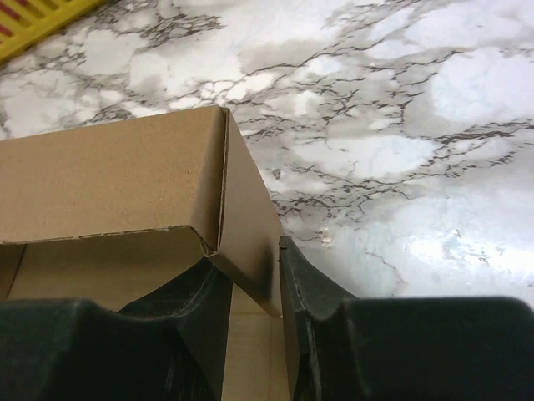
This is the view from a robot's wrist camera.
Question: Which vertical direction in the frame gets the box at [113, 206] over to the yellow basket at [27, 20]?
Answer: up

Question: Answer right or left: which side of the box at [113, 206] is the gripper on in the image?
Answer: right

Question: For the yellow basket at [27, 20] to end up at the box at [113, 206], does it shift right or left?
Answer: right

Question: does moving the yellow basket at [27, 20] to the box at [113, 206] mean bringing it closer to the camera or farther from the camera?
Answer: closer

